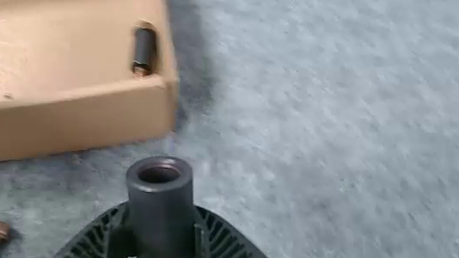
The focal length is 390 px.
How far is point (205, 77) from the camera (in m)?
0.30
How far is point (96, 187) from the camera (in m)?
0.27
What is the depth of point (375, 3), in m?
0.32
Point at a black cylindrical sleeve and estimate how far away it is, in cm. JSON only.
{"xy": [161, 247], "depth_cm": 11.8}
